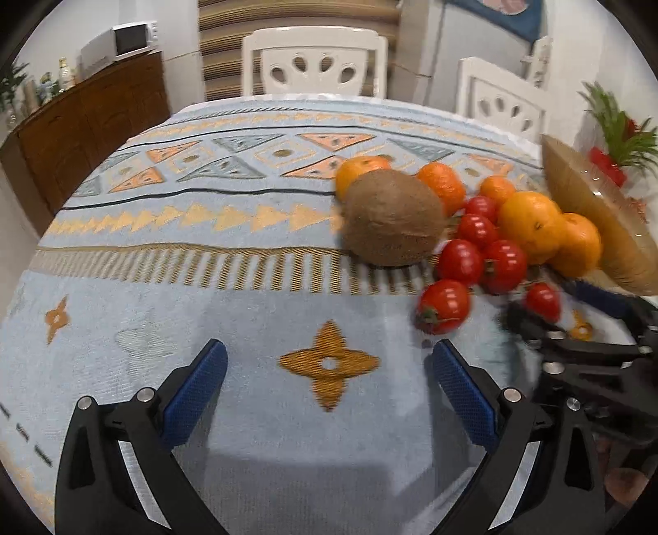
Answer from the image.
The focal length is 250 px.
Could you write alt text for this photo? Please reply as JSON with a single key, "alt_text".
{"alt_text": "Black gripper jaws with blue pads in front of a table with a patterned cloth, where red tomatoes, orange fruits and a fuzzy brown fruit sit beside a tipped bowl."}

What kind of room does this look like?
A kitchen or dining area

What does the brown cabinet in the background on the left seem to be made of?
Wood

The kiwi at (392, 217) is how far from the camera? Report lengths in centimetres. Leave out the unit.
11.7

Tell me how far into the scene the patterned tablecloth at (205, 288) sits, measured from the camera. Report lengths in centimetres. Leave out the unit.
13.0

